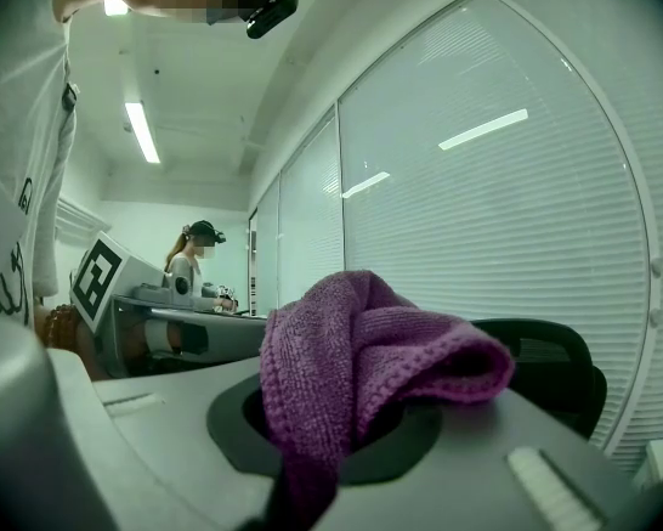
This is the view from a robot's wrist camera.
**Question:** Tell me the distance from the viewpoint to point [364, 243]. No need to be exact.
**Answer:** ~88 cm

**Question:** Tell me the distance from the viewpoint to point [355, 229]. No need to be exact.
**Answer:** ~94 cm

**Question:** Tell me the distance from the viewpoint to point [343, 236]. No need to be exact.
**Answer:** ~102 cm

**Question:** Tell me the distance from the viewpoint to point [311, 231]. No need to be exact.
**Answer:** ~134 cm

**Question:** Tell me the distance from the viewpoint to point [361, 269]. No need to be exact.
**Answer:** ~90 cm

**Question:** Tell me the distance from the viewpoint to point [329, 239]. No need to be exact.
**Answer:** ~113 cm

